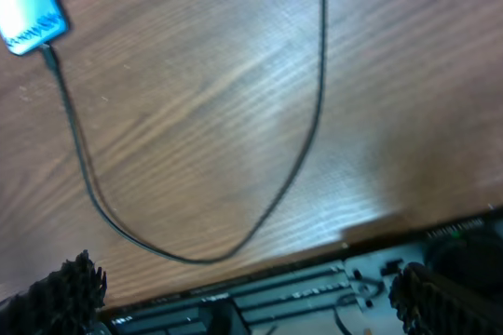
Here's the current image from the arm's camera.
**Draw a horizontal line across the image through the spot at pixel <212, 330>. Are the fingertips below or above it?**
above

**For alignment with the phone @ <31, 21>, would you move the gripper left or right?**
left

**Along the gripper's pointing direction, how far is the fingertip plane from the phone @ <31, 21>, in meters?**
0.249

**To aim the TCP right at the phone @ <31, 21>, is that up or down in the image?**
up

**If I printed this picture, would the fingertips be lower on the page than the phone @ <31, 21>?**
yes

